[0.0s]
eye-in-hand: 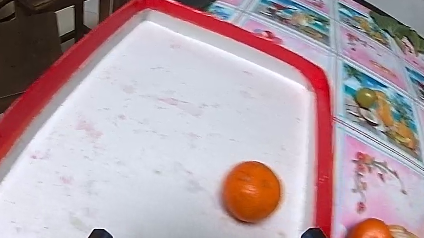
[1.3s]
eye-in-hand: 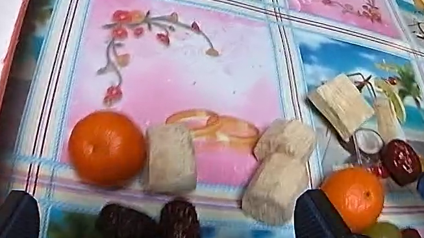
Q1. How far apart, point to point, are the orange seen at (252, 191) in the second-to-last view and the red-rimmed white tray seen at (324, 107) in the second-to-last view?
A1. about 13.9 centimetres

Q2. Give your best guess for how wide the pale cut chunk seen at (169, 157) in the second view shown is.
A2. about 2.1 centimetres

